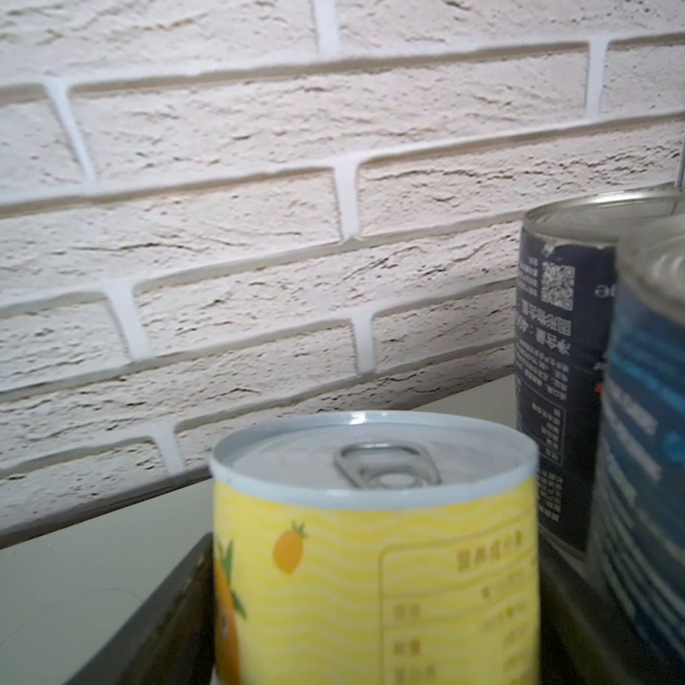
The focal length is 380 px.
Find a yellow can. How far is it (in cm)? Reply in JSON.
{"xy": [378, 569], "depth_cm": 5.8}
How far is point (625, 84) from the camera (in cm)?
26.9
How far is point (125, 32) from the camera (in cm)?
18.5
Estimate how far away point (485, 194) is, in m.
0.27
